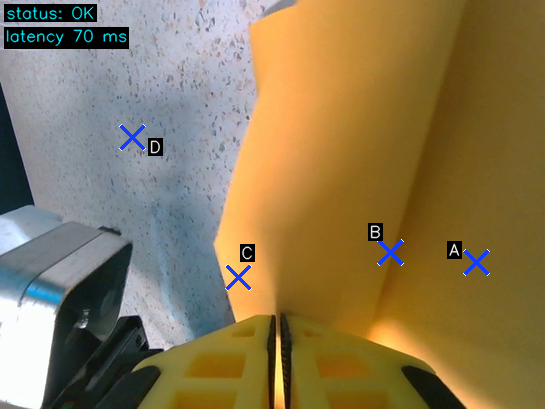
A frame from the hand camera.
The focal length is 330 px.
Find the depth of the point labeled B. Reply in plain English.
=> Its depth is about 87 mm.
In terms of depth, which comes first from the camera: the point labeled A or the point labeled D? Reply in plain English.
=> The point labeled A is nearer.
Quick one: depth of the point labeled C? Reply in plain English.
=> It's 105 mm away.
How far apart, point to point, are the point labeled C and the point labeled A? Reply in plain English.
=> About 65 mm.
